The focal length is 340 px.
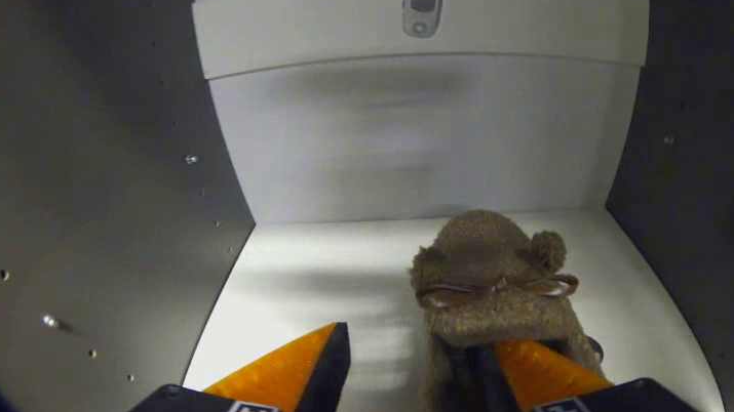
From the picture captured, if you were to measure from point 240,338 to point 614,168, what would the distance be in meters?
0.34

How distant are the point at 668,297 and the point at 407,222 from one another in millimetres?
236

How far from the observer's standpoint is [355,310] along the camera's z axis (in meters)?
0.22

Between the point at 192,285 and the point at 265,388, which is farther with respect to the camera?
the point at 192,285

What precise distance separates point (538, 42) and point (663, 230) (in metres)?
0.18

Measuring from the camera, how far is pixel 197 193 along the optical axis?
22.5 cm

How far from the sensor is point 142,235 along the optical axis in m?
0.17

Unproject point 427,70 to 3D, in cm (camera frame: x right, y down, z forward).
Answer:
(3.9, -10.6, 20.8)

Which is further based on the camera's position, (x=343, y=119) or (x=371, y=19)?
(x=343, y=119)

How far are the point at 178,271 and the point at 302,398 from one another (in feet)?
0.50

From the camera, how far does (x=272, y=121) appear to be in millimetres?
242

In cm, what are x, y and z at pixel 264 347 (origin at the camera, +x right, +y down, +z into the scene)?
(-7.1, 10.8, 19.9)

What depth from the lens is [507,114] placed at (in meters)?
0.22

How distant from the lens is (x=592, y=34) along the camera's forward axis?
0.557 feet

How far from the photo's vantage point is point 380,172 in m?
0.27

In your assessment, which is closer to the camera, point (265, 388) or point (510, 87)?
point (265, 388)

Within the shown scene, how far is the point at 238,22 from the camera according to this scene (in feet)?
0.63

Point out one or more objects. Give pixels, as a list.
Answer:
- thin bow (559, 286)
- white shoe cabinet (84, 150)
